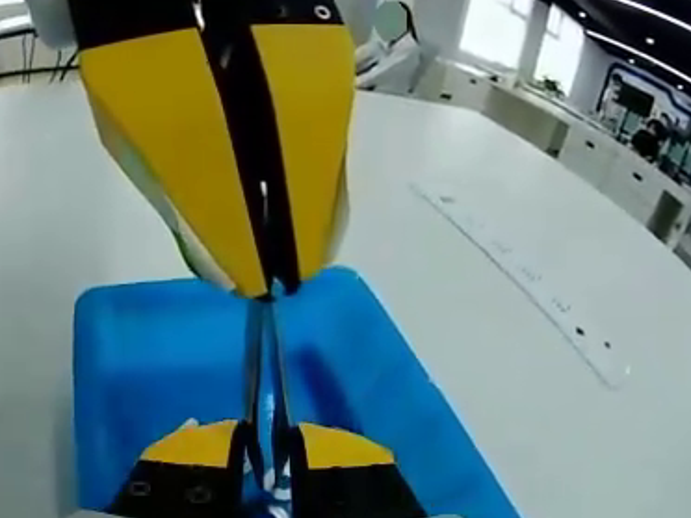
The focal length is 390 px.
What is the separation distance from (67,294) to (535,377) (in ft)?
0.96

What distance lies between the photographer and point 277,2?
0.06 meters

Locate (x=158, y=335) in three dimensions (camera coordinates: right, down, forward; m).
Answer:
(-0.076, 0.032, 0.147)

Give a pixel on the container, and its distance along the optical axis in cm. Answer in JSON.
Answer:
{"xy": [372, 379], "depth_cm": 16.4}

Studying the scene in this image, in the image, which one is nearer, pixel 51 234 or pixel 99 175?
pixel 51 234

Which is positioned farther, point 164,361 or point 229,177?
point 164,361

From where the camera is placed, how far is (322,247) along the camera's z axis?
68mm

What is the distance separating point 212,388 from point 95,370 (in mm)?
62

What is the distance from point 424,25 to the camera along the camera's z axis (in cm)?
357.9

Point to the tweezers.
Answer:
(266, 344)

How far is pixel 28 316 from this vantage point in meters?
0.16

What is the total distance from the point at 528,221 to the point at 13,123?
2.138 ft

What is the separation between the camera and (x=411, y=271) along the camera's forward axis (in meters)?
0.29

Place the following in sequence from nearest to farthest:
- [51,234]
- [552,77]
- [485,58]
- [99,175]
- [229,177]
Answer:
[229,177] < [51,234] < [99,175] < [485,58] < [552,77]

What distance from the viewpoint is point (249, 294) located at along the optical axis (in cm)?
6.3

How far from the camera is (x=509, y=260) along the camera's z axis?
347 millimetres

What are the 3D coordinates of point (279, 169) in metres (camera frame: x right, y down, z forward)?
(-0.011, -0.015, 0.064)

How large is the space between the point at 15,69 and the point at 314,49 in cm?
476.7

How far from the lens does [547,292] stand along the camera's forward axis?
32.2 cm
